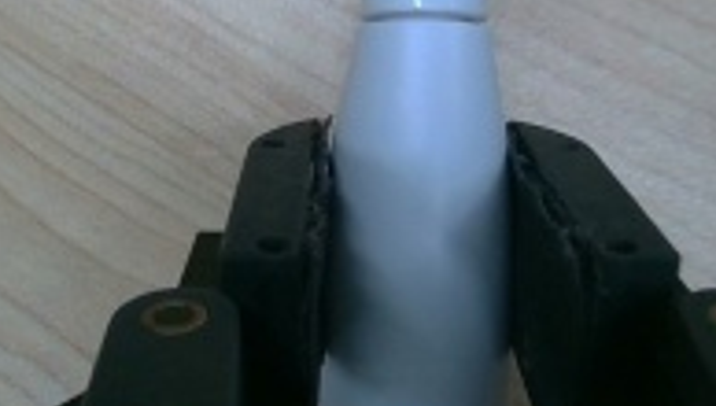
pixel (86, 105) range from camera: 12.2 centimeters
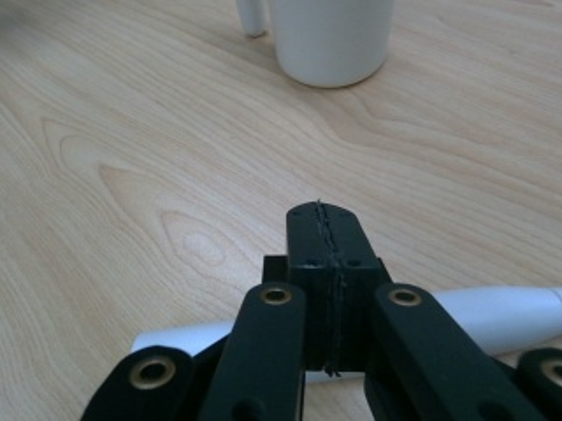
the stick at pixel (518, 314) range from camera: 12.9 centimeters
